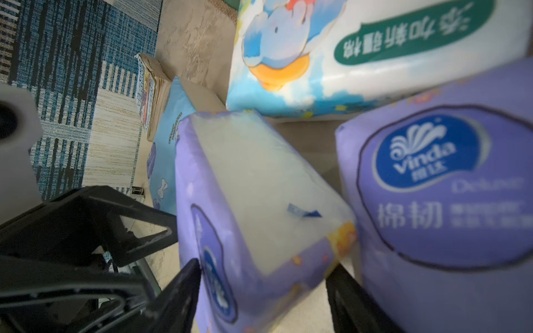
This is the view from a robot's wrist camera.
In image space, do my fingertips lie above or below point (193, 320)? Above
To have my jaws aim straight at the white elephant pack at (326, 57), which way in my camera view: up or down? Up
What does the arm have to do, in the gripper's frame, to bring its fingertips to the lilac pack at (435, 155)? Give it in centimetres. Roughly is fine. 5 centimeters to the right / 6 centimeters up / 1 centimeter back
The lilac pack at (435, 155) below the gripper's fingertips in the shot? No
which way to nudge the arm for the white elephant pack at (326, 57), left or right Right
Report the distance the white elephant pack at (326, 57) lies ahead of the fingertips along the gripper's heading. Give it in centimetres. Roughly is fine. 4 centimeters
